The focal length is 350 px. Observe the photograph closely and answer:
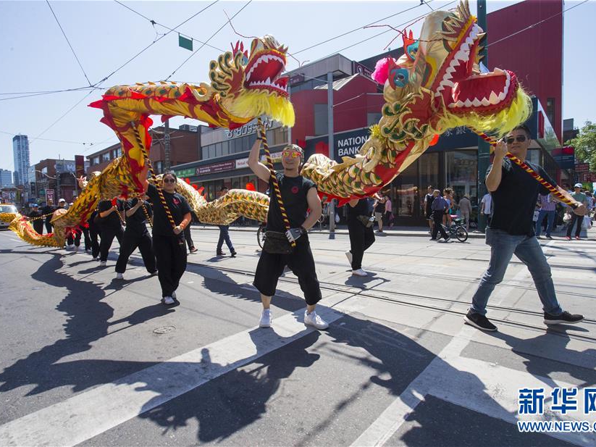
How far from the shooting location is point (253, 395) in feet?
8.43

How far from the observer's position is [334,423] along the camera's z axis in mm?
2228

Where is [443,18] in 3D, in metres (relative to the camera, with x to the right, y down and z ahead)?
(1.72, -2.42, 4.10)

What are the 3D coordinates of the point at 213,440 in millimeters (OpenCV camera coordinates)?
(-506, 1295, 2109)

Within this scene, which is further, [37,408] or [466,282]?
[466,282]

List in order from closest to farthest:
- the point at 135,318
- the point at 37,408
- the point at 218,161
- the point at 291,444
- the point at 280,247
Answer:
the point at 291,444
the point at 37,408
the point at 280,247
the point at 135,318
the point at 218,161

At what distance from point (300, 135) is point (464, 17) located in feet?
66.2

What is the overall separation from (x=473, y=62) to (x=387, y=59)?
1.26 m

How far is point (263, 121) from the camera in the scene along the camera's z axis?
15.0ft

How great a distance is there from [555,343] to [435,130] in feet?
8.82

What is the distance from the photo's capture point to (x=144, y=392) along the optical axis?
105 inches

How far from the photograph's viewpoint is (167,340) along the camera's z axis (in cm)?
371

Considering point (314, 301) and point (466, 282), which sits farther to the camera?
point (466, 282)

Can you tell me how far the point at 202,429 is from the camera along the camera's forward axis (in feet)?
7.26

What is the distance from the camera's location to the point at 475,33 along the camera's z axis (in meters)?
4.05

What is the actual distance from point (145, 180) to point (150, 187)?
1.77 metres

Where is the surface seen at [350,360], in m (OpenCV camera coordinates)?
(0.46, 1.20, 3.06)

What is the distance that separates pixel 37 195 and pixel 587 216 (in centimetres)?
7989

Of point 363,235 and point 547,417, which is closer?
point 547,417

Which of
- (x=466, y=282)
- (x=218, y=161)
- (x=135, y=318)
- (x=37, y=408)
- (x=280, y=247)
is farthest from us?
(x=218, y=161)

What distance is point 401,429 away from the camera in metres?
2.13

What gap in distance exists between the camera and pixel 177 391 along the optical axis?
266 cm

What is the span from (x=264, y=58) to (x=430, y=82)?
2.13m
